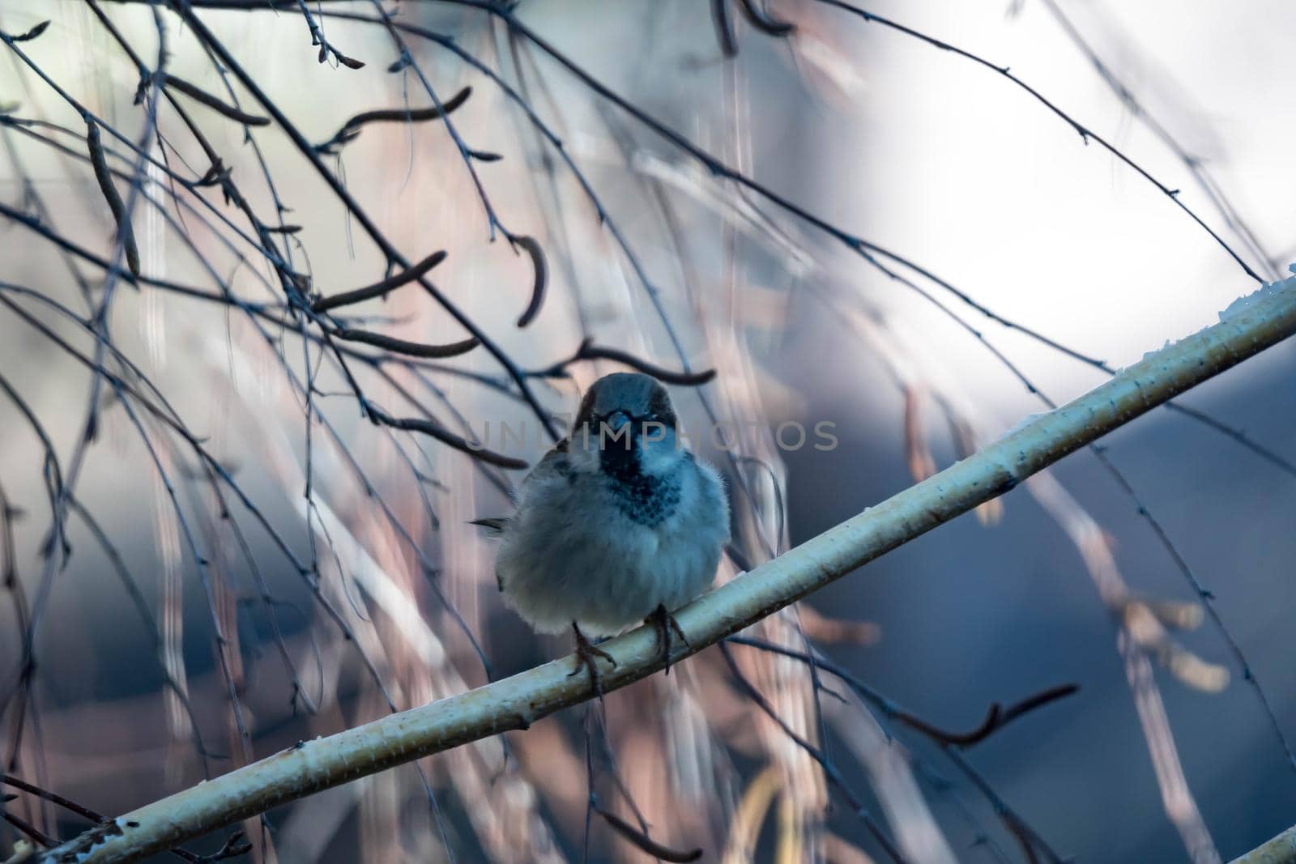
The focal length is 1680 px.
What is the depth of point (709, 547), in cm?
57.6
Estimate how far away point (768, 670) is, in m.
0.55
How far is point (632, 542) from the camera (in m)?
0.58
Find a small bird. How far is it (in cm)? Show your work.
Position in the image: (612, 522)
Endpoints: (573, 673), (664, 388)
Size in the image = √((664 − 573)² + (673 − 388)²) = 299 px
True size ≈ 10.5 cm
Distance from the camera = focal length × true size / size in the image = 1680 × 10.5 / 299 = 59.0 cm
